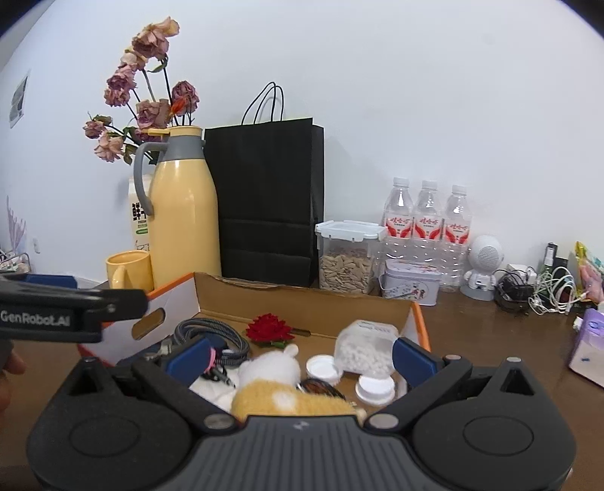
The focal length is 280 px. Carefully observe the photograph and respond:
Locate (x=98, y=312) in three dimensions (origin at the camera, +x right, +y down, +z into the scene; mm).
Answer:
(-105, 20, 116)

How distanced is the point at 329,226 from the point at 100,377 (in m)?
0.473

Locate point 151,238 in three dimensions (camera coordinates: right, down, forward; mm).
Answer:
(-273, -62, 453)

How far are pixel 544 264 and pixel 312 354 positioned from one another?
0.579 meters

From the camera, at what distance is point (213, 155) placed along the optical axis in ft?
1.764

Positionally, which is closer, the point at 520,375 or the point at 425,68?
the point at 520,375

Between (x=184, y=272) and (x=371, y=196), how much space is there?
0.408 m

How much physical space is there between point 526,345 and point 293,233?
1.525ft

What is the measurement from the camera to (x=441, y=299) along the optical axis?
0.508 meters

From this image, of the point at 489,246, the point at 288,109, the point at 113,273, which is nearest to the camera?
the point at 113,273

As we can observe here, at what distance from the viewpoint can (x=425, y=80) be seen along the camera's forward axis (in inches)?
18.05

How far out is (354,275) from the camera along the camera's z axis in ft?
1.629

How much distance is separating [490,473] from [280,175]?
0.524 meters

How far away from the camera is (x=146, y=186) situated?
1.763 ft

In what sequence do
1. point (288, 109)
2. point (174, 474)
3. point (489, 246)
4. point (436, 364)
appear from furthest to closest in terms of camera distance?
point (288, 109) > point (489, 246) > point (436, 364) > point (174, 474)

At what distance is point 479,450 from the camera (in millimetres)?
40

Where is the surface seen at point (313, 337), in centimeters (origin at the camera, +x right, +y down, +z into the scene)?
(1.5, 8.8, 37.6)

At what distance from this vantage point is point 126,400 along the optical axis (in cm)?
5.6

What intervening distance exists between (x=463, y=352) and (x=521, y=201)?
0.409 m

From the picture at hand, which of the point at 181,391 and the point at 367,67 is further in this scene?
the point at 367,67

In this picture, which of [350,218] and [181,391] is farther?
[350,218]

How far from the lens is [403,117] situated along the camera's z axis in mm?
502

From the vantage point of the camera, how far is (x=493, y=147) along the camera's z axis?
0.462m
